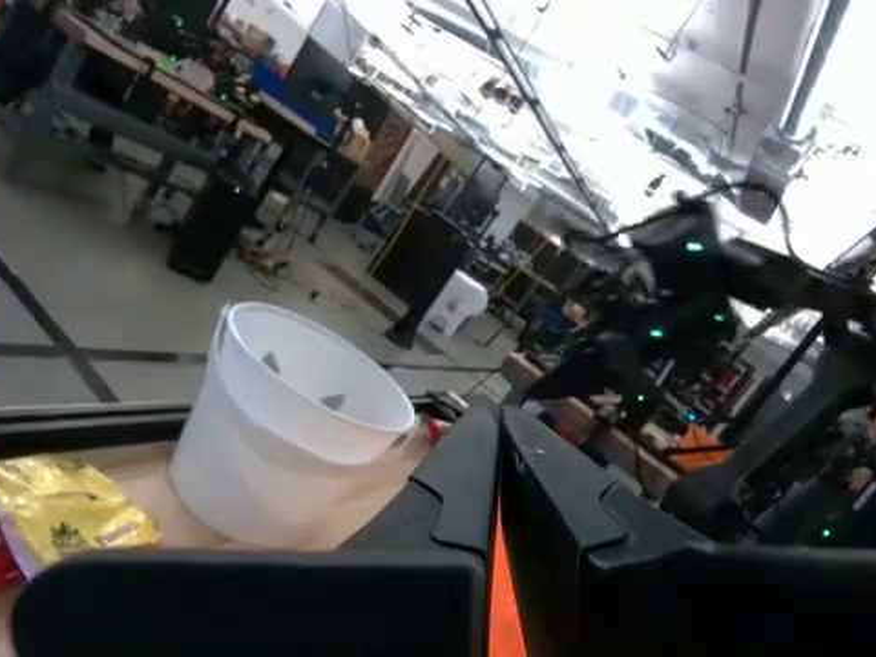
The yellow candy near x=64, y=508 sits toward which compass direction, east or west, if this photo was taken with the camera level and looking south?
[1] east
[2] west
[1] east
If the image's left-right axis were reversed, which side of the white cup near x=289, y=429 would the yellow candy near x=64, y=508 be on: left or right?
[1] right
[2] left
[1] right
